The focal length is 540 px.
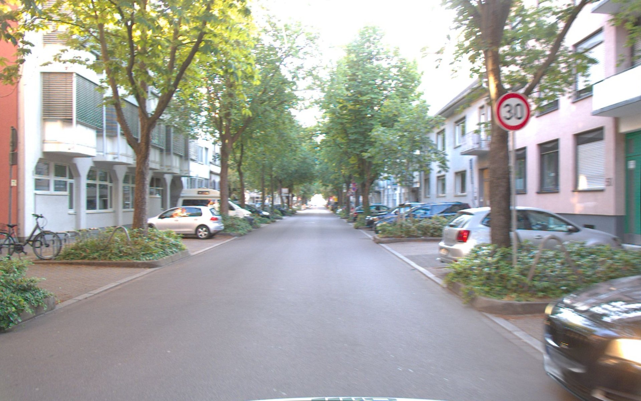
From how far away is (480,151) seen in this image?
95.4 feet

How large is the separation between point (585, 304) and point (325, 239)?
66.8 ft

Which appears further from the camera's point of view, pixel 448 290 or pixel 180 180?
pixel 180 180

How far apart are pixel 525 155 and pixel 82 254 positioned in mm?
18555

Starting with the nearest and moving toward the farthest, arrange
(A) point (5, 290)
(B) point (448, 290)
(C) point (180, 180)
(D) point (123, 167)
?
1. (A) point (5, 290)
2. (B) point (448, 290)
3. (D) point (123, 167)
4. (C) point (180, 180)

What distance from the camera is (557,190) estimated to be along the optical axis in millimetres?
20487

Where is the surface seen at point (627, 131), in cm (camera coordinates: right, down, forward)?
(912, -189, 1632)

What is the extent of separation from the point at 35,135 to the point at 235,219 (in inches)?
487

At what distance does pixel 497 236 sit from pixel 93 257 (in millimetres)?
10149

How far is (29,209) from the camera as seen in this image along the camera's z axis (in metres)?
19.9

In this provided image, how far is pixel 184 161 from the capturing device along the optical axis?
124ft

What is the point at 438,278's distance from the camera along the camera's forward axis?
454 inches

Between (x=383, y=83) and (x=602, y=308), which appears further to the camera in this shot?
(x=383, y=83)

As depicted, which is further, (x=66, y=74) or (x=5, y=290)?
(x=66, y=74)

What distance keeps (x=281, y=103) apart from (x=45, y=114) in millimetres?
13111

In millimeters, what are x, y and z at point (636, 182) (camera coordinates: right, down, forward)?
(9231, -408, 16006)

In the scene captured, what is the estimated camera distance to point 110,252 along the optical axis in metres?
14.0

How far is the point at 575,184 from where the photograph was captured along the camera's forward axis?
1921 cm

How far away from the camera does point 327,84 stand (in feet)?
93.7

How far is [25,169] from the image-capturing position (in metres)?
19.8

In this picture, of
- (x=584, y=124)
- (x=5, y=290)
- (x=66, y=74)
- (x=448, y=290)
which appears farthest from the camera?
(x=66, y=74)

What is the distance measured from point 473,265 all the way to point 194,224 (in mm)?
18033

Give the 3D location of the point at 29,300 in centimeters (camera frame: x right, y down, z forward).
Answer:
(-432, 144, 787)
